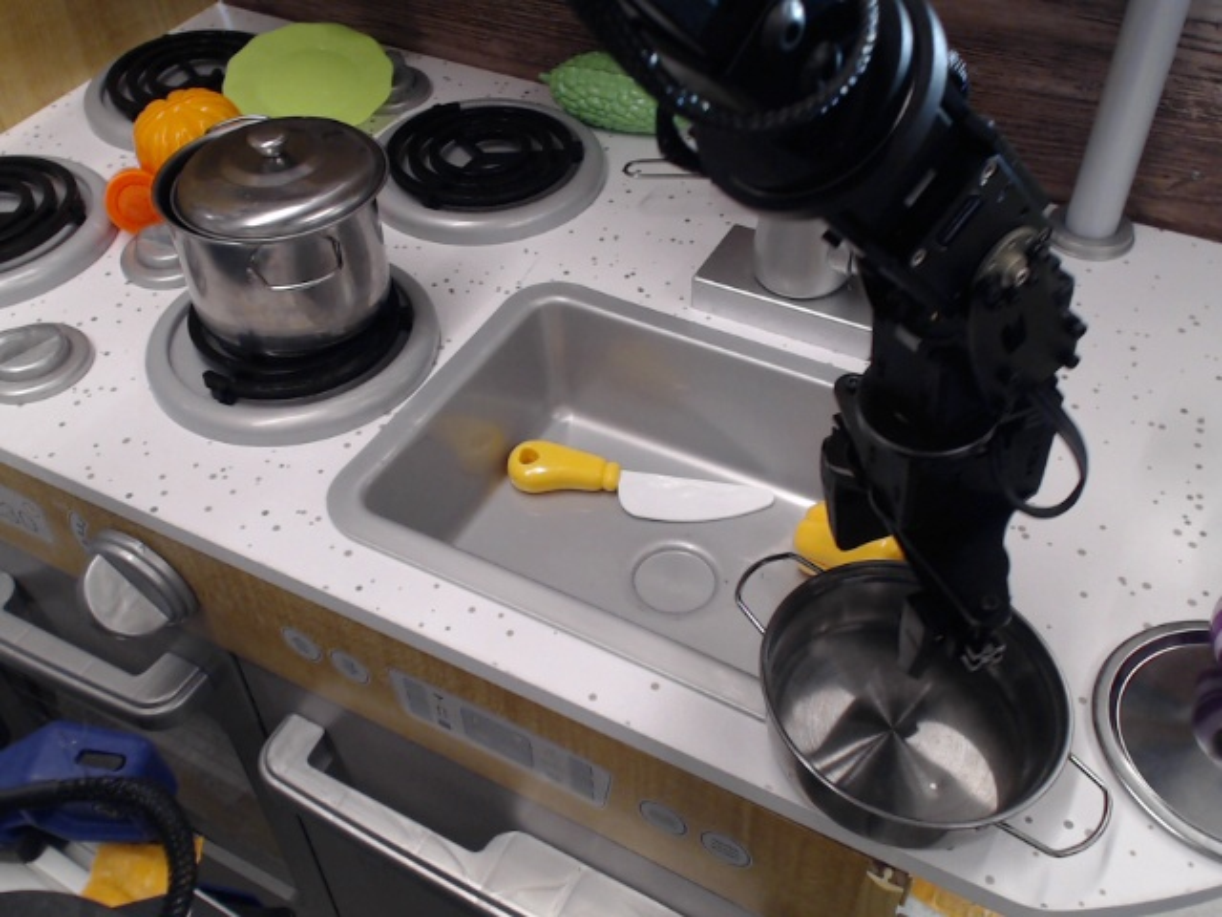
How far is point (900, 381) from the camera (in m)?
0.314
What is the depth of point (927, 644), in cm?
35.8
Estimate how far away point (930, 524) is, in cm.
35.3
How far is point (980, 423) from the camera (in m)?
0.320
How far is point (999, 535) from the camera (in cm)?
35.0
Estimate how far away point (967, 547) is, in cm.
34.9
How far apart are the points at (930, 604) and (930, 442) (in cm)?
6.2
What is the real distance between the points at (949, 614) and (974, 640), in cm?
1.1
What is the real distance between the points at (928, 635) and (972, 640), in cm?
1.3
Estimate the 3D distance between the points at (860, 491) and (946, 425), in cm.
9.6
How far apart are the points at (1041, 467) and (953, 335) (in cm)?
7.4
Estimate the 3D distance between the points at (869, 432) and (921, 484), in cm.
2.3
